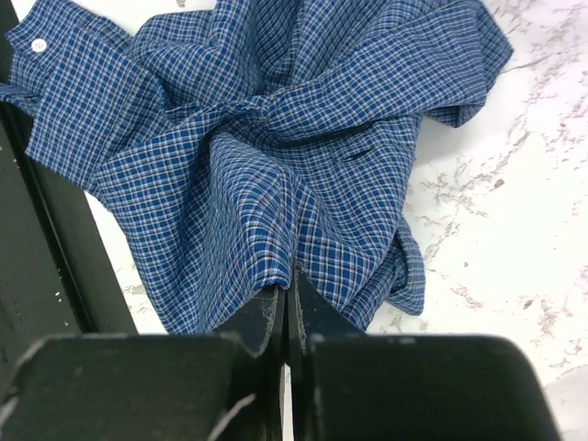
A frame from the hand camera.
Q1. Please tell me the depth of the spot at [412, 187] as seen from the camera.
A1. Approximately 36.0cm.

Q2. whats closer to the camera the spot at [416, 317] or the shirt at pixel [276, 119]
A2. That would be the shirt at pixel [276, 119].

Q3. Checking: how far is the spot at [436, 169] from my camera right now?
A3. Its depth is about 36.7cm.

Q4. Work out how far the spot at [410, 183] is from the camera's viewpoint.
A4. That's 36.0cm.

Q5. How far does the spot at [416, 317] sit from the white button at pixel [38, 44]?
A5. roughly 42.3cm

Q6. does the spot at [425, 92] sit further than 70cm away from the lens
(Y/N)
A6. N

